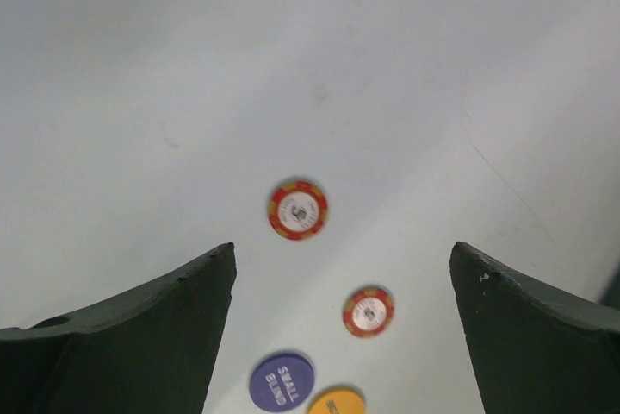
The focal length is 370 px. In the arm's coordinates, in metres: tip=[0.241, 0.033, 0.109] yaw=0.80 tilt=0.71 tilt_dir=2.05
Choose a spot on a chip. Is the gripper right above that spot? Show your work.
Chip: pixel (298, 202)
Spot straight below the gripper: (301, 206)
Offset right in the image ≈ -0.002 m
Offset up in the image ≈ 0.004 m
Image right, in the arm's axes = (cos(yaw), sin(yaw)) = (cos(0.80), sin(0.80)) = (0.697, 0.717)
Image up, in the arm's axes = (-sin(yaw), cos(yaw)) = (-0.717, 0.697)
Move = offset right * image right + offset up * image up = -0.002 * (0.697, 0.717) + 0.004 * (-0.717, 0.697) = (-0.004, 0.001) m
New position = tip + move = (0.241, 0.033) + (-0.004, 0.001) = (0.237, 0.034) m
Distance to move = sqrt((-0.004)^2 + 0.001^2) = 0.004 m
Lined up (within 0.02 m)? 0.004 < 0.02, so yes
